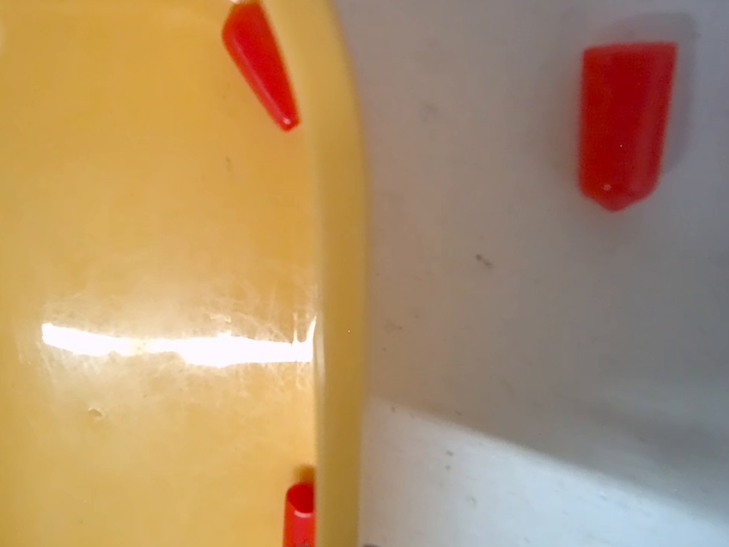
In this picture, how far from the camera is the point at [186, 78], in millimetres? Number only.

105

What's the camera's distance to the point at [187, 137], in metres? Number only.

0.109

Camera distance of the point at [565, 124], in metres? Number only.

0.095

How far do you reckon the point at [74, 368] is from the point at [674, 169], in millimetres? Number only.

143

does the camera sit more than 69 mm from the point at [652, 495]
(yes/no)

Yes.

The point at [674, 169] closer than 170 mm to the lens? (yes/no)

Yes.

